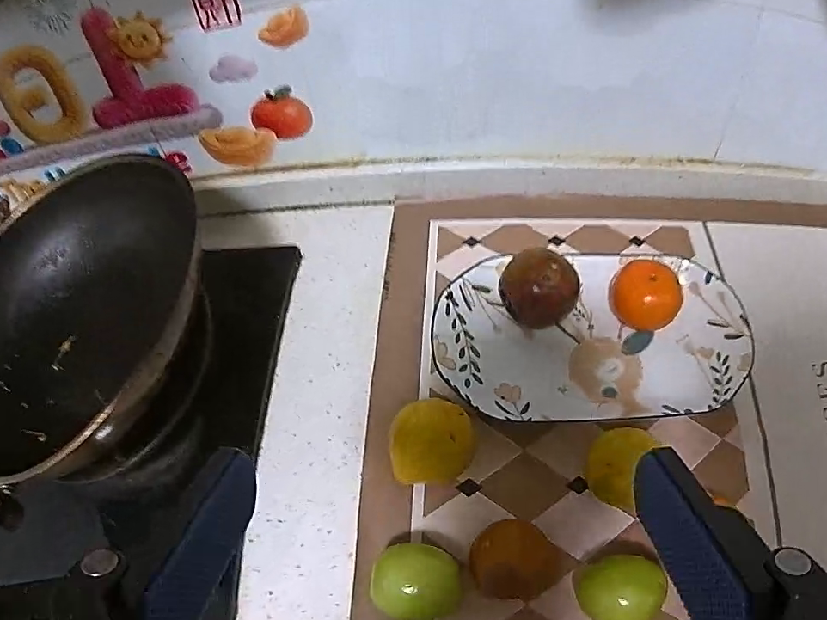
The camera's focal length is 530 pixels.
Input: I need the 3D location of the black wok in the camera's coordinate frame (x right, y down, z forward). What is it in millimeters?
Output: (-361, 19, 413)
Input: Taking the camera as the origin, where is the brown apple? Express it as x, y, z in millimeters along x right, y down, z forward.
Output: (75, -21, 406)
